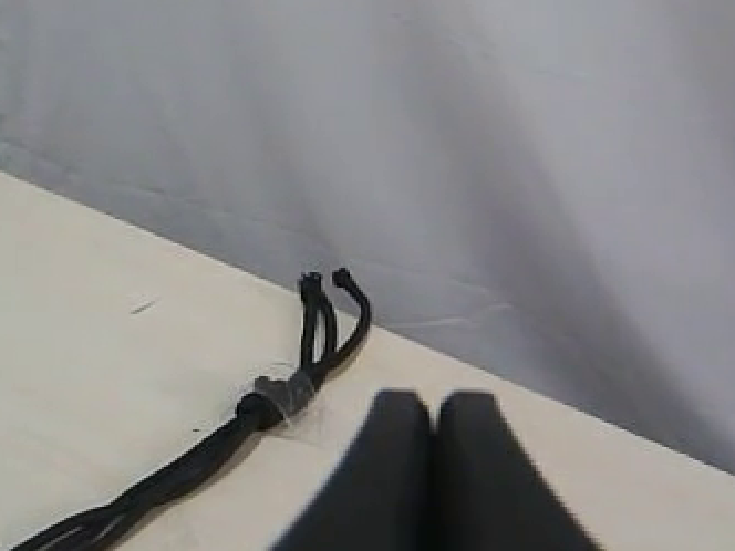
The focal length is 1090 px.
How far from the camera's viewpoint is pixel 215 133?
1120mm

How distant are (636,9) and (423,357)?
342 millimetres

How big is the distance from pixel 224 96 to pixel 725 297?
51.7 cm

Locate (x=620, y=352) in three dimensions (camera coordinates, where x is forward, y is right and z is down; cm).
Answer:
(100.3, 23.3, 7.1)

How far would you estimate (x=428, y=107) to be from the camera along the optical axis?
3.237 ft

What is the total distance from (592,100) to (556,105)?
0.03m

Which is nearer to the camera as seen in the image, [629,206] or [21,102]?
[629,206]

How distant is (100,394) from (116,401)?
10mm

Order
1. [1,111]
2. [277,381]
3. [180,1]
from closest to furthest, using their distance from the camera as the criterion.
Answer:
[277,381]
[180,1]
[1,111]

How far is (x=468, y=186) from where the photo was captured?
1.01m

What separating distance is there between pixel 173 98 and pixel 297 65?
0.16 metres

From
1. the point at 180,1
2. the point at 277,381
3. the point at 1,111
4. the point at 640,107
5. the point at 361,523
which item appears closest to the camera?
the point at 361,523

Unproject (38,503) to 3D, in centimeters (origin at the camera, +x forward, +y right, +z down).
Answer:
(57.4, -16.7, 11.5)

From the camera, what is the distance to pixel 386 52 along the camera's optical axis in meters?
0.98

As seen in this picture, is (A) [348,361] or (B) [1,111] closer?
(A) [348,361]

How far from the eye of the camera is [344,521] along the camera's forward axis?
0.291 ft

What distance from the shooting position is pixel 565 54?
35.42 inches

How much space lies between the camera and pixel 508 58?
3.036 ft

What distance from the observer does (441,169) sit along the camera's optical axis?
101.3cm

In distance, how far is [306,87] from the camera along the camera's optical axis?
40.93 inches

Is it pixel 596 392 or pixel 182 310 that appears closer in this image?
pixel 182 310

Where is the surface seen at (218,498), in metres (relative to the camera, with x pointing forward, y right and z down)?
(0.594, -0.079, 0.118)

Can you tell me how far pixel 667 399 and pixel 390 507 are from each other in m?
0.95
